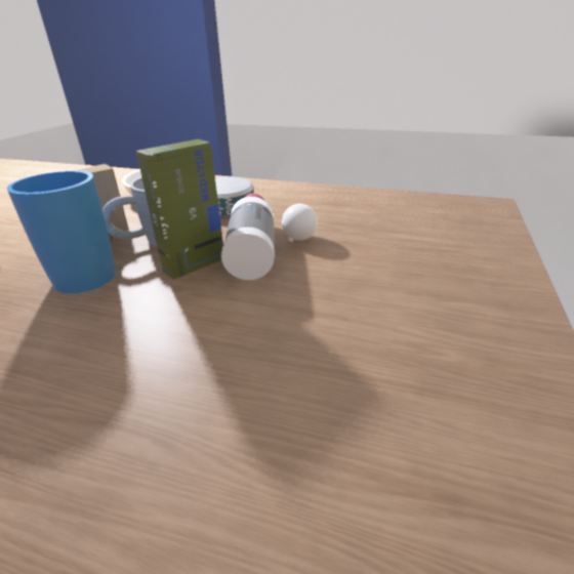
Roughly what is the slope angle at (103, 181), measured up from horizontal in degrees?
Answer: 90°
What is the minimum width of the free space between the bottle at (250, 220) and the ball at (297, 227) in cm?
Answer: 1.0 cm
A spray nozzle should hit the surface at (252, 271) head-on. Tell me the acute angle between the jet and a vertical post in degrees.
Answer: 90°
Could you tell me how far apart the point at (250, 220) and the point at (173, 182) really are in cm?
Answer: 8.2 cm
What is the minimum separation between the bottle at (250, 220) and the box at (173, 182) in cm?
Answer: 0.4 cm
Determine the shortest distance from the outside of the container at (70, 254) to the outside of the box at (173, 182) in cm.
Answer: 4.5 cm
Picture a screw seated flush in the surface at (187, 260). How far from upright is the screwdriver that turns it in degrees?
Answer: 90°
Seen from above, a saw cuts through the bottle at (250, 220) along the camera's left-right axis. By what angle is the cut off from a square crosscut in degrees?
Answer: 1°
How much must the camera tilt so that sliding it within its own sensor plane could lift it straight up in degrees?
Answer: 32°
